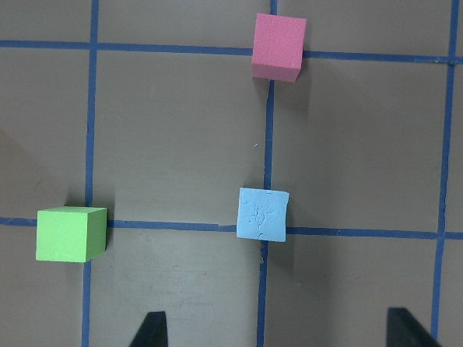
Would a 40 centimetres advance of the TCP along its approach vector fall short of the blue block? True or false?
false
